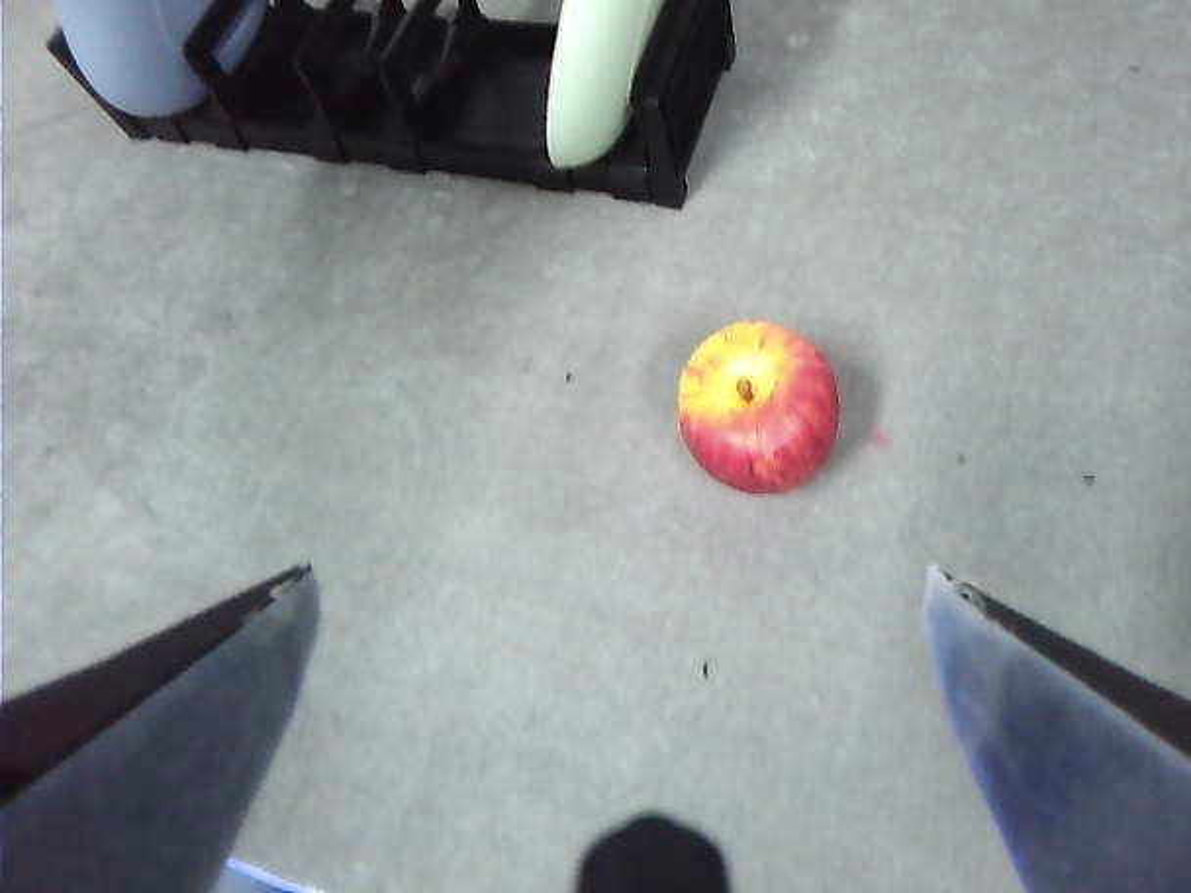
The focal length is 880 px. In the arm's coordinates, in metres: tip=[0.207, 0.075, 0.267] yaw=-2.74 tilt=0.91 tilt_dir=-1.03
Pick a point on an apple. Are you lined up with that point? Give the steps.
Apple: pixel (759, 398)
Going straight down, the gripper lands at: (747, 803)
Gap right in the image: about 0.017 m
Gap up in the image: about 0.148 m
Image right, in the arm's axes = (cos(yaw), sin(yaw)) = (cos(-2.74), sin(-2.74)) = (-0.920, -0.391)
Image up, in the arm's axes = (-sin(yaw), cos(yaw)) = (0.391, -0.920)
Move = gap right * image right + gap up * image up = 0.017 * (-0.920, -0.391) + 0.148 * (0.391, -0.920) = (0.042, -0.143) m
Goal = tip + move = (0.207, 0.075) + (0.042, -0.143) = (0.249, -0.068) m
Length of the move = sqrt(0.042^2 + (-0.143)^2) = 0.149 m
Lined up (within 0.02 m)? 0.149 >= 0.02, so no
